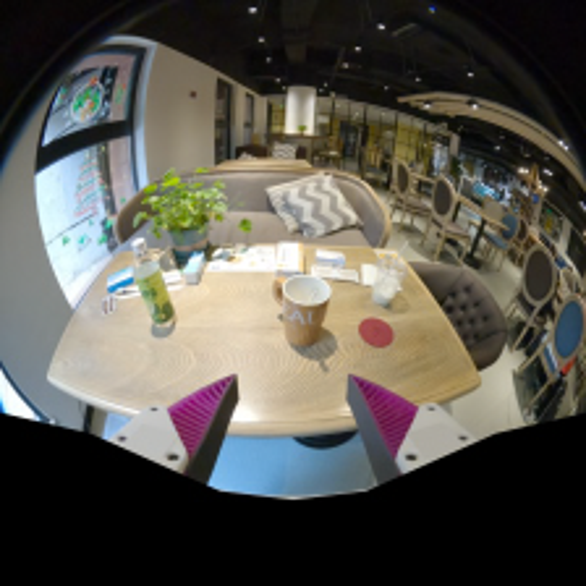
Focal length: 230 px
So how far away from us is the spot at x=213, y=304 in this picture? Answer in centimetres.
55.1

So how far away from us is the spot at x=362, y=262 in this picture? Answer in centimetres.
75.2

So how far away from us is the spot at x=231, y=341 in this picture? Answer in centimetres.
46.8

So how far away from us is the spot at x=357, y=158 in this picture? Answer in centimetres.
529.6

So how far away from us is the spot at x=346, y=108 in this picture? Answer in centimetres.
441.5

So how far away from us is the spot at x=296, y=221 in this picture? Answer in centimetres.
138.7

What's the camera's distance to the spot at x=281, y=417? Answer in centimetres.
35.0

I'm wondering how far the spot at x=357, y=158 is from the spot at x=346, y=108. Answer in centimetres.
151.9

